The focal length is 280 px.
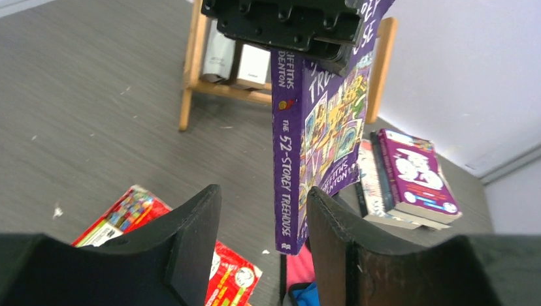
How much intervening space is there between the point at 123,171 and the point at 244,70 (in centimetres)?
23.2

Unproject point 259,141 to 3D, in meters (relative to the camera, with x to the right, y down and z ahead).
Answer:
(-0.022, -0.021, 0.552)

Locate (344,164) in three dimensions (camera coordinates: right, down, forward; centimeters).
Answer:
(7.5, 1.2, 29.0)

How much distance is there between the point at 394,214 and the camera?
540mm

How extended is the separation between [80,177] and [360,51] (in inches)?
15.17

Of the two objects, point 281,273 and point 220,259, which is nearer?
point 220,259

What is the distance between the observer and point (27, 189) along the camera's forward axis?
1.143 ft

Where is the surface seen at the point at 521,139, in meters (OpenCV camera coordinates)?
(0.645, -0.035, 0.725)

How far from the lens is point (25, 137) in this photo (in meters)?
0.384

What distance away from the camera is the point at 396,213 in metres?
0.537

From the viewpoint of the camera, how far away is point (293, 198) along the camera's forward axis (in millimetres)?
203

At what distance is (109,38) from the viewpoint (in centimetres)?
55.5

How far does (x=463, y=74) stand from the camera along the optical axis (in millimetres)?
674

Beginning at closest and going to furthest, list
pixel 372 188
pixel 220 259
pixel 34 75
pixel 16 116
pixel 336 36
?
pixel 336 36 → pixel 220 259 → pixel 16 116 → pixel 34 75 → pixel 372 188

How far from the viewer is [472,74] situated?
26.30 inches

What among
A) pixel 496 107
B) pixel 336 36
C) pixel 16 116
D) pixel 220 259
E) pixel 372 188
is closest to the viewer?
pixel 336 36

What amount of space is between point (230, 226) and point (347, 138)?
0.239m

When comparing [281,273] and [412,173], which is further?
[412,173]

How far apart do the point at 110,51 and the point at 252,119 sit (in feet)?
0.985

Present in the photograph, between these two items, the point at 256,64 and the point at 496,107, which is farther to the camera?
the point at 496,107

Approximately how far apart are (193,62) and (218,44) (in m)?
0.046

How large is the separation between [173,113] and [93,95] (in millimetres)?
130

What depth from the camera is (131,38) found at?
1.905ft
